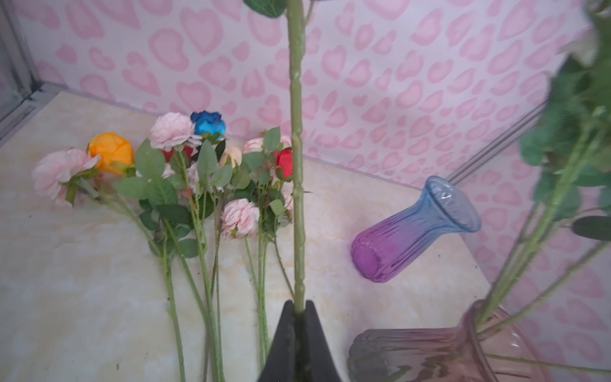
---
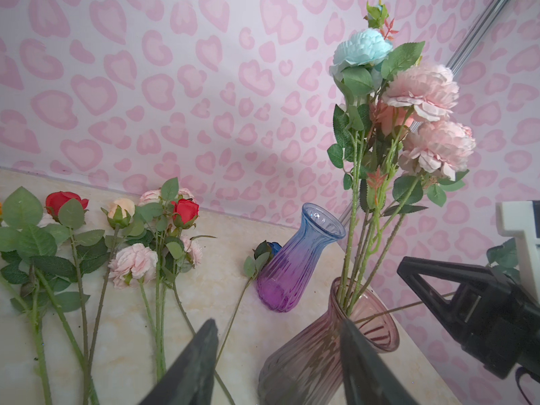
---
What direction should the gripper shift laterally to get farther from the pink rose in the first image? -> right
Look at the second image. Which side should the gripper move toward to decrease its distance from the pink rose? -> left
